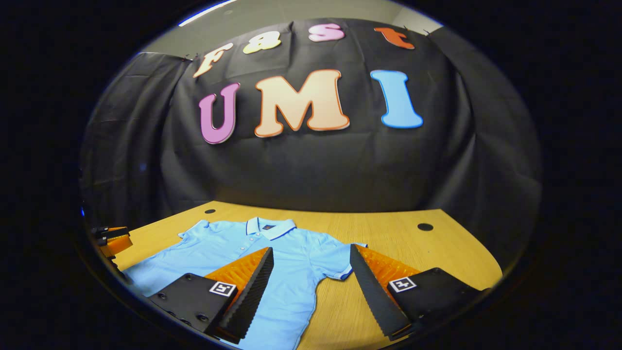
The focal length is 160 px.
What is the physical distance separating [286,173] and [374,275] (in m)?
0.55

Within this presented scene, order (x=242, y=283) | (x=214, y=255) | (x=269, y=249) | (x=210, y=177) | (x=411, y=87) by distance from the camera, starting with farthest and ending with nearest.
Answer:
(x=210, y=177) > (x=411, y=87) > (x=214, y=255) > (x=269, y=249) > (x=242, y=283)

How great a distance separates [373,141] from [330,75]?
356mm

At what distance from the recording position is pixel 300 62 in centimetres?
50.2

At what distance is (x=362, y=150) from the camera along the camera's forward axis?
0.52 meters

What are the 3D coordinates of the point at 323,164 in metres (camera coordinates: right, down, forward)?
(0.048, -0.061, 0.563)

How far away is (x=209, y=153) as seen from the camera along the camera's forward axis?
2.076 feet

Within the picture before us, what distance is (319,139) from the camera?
0.55 meters

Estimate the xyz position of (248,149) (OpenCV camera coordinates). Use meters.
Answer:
(-0.263, -0.140, 0.603)

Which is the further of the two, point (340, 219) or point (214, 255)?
point (340, 219)

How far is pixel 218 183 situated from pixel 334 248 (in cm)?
63.7

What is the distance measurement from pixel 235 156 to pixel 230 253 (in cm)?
46.7

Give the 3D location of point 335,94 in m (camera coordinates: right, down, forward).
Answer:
(0.095, -0.368, 0.507)

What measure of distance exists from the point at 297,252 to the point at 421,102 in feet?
2.44

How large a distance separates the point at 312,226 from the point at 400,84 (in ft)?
2.34

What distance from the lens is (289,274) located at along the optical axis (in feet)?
0.83

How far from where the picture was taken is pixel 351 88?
1.613 ft

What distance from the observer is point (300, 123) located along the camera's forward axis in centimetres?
54.6

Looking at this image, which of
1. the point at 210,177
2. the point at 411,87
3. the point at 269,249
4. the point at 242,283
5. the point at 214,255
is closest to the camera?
the point at 242,283

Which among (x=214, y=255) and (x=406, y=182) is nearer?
(x=214, y=255)

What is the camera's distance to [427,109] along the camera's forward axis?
0.43m

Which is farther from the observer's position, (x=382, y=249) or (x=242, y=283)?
(x=382, y=249)

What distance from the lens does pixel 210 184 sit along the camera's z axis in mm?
672
